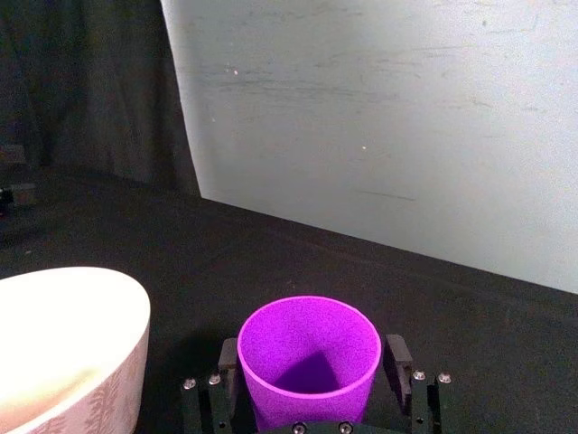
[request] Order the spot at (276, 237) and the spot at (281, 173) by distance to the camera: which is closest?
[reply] The spot at (276, 237).
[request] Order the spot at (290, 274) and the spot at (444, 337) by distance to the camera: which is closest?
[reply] The spot at (444, 337).
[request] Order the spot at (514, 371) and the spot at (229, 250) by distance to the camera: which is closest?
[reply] The spot at (514, 371).
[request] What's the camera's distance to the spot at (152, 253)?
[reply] 41.5 cm.
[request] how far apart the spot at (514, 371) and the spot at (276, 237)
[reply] 27.0 cm.
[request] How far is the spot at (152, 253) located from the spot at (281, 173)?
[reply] 47.0 cm.
